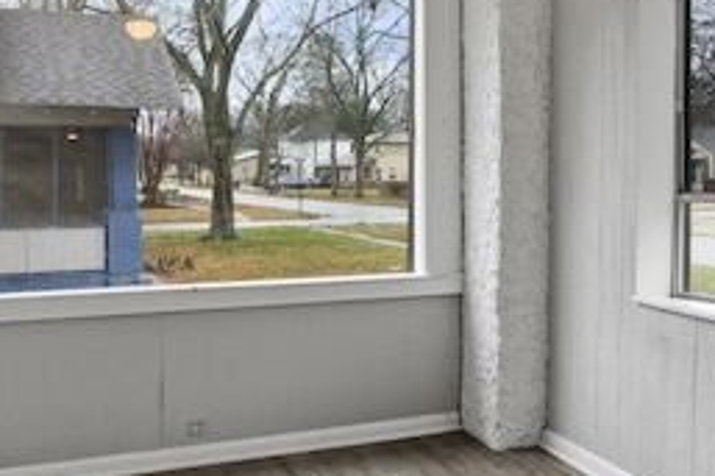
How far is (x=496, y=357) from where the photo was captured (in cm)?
478

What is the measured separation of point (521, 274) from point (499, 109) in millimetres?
803

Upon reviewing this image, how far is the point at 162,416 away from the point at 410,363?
3.93ft

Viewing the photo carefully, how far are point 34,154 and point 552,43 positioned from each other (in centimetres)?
242

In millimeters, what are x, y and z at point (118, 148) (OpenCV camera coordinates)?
(-1080, -424, 4734)

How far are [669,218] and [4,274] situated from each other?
291 centimetres

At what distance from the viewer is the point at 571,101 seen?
4488mm

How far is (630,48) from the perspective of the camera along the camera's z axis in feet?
13.2

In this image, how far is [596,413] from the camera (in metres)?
4.38

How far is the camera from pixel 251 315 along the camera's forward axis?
16.0ft

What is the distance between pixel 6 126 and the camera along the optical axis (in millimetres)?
4590

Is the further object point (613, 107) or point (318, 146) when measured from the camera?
point (318, 146)

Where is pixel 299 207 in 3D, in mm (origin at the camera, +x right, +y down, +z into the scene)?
(-274, -161, 5006)

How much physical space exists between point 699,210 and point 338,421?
6.81ft

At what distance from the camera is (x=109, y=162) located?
15.5ft

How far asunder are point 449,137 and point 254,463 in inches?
71.2

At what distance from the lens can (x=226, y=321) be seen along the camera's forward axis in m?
4.84

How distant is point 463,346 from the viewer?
5114mm

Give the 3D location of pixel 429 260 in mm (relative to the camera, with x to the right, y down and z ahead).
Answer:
(384, 109, 5096)

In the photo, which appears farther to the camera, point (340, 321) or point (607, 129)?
point (340, 321)

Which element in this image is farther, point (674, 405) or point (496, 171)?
point (496, 171)
